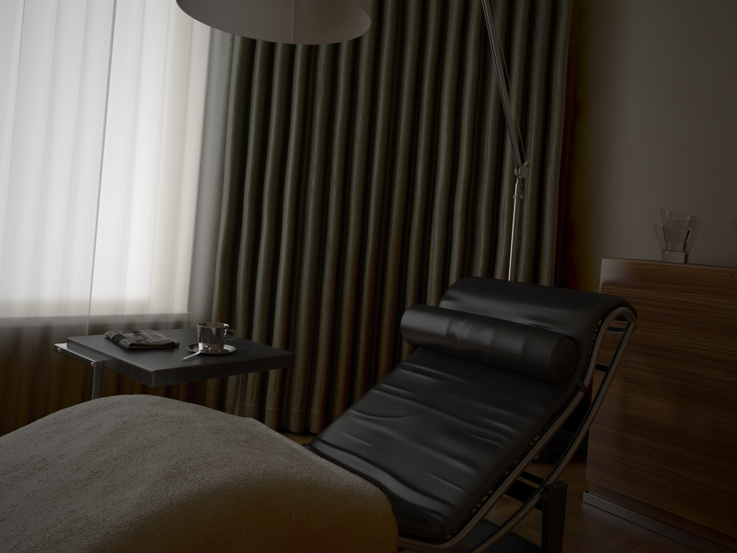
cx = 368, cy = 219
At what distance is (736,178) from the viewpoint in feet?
7.88

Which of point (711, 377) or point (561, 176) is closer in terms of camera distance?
point (711, 377)

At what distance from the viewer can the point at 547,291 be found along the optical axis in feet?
6.21

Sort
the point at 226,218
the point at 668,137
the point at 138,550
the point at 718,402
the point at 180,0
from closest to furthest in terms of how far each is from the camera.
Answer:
the point at 138,550 → the point at 180,0 → the point at 718,402 → the point at 668,137 → the point at 226,218

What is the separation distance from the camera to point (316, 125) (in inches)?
112

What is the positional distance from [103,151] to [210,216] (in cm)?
56

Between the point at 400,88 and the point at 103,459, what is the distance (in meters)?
2.12

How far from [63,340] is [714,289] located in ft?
7.82

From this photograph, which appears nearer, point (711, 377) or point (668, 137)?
point (711, 377)

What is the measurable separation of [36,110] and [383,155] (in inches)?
55.6

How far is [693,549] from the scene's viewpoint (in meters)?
2.01

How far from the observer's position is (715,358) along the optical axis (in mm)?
2004

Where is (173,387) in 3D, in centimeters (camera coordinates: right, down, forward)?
(-89, 77, 289)

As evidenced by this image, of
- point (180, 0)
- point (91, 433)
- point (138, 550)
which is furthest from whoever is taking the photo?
point (180, 0)

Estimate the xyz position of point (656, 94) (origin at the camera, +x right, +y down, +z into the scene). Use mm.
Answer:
(1206, -522, 2667)

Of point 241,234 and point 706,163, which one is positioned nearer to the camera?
point 706,163

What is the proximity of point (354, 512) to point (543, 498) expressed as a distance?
61cm

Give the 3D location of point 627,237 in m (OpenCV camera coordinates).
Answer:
(1.11, 0.08, 2.72)

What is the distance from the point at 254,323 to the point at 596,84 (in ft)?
6.18

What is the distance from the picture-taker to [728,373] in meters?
1.97

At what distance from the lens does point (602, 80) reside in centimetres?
286

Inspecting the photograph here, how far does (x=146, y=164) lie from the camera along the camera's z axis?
2.76 m

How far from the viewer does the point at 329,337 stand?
2.81 m
